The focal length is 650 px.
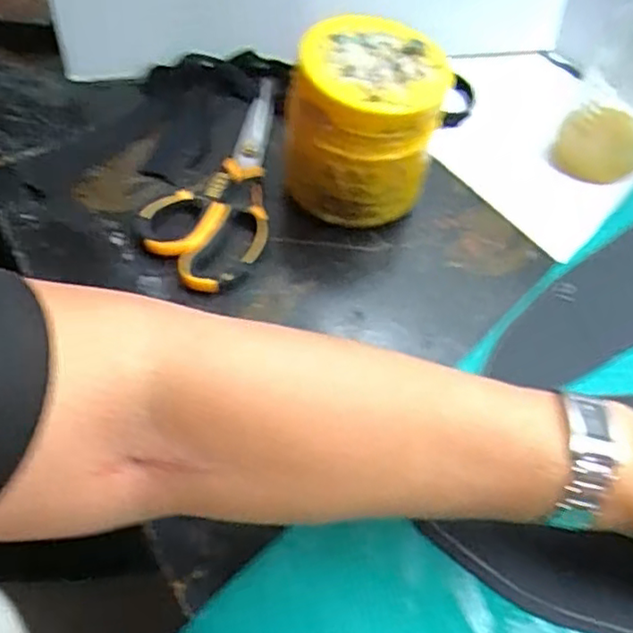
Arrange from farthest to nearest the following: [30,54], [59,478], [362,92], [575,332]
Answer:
1. [30,54]
2. [575,332]
3. [362,92]
4. [59,478]

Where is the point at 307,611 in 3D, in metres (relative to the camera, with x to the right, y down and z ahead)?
(-0.004, 0.139, 0.306)

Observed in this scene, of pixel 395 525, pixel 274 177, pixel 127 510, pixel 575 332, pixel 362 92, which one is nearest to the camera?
pixel 127 510

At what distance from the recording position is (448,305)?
408 mm

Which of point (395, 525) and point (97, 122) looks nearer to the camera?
point (395, 525)

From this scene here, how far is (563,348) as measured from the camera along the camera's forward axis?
1.304ft

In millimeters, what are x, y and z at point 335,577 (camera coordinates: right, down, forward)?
(9, 125, 310)

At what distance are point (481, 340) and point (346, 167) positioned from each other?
132 mm

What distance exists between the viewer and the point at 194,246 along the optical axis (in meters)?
0.414

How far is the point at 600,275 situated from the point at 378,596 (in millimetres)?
255

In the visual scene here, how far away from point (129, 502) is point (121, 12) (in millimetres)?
961

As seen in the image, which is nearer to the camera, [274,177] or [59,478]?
[59,478]

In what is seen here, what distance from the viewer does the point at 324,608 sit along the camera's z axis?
306 millimetres

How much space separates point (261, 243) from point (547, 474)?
9.16 inches

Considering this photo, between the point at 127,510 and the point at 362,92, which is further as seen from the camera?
the point at 362,92

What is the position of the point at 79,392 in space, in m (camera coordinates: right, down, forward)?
(-0.074, 0.024, 0.203)

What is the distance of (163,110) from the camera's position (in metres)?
0.491

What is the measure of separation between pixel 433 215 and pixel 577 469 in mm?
232

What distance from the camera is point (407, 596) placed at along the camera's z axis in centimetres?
30.9

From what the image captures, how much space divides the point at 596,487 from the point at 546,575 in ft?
0.284

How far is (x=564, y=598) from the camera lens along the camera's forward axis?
320mm

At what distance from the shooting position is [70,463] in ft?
0.673

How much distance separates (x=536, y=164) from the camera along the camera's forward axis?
20.36 inches
